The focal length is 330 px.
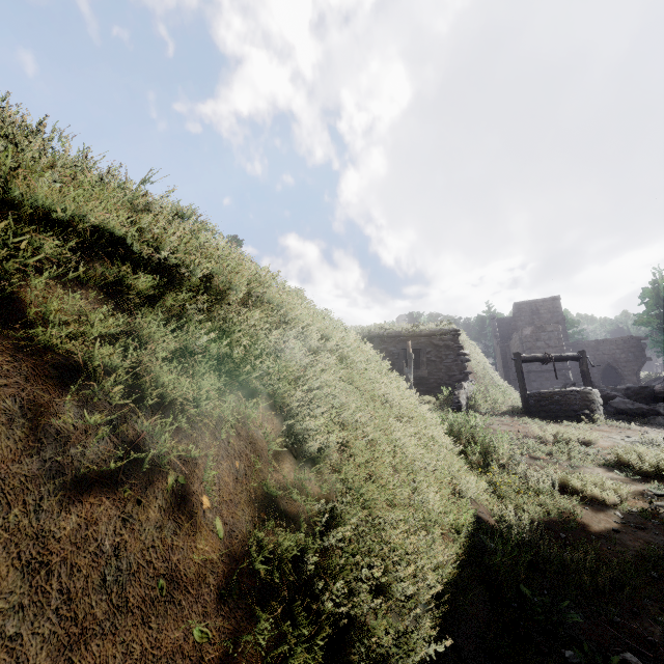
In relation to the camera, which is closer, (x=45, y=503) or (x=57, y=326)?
(x=45, y=503)

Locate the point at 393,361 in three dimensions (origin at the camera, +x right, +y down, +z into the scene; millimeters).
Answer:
(2654, 1271, 14273)

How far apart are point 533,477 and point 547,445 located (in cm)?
239

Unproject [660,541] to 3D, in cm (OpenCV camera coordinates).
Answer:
(348, 221, 351)

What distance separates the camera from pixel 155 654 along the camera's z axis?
3.71 feet

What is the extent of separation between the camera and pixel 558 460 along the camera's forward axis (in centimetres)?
577

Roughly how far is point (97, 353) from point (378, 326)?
14.7 meters

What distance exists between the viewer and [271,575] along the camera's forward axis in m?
1.50

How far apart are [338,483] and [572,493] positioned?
4.33 metres

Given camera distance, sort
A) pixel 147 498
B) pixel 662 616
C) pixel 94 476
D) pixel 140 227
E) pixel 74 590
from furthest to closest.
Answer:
pixel 662 616 → pixel 140 227 → pixel 147 498 → pixel 94 476 → pixel 74 590

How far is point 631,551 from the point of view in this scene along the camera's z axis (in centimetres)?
333

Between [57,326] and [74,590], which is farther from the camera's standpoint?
[57,326]

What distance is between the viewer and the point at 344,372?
3.45 meters

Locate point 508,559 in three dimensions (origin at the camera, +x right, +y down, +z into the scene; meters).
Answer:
(1.57, 2.01, 2.94)

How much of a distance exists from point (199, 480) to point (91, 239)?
1.38 m

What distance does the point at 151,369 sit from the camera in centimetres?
162

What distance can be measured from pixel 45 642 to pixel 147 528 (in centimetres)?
37

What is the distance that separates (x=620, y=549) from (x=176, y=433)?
4417 millimetres

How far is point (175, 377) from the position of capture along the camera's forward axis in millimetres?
1654

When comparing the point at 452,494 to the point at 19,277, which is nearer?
the point at 19,277

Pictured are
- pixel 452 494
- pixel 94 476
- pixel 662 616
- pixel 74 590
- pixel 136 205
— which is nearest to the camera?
pixel 74 590

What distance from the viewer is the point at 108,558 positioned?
1162mm

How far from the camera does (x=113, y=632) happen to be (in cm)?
108
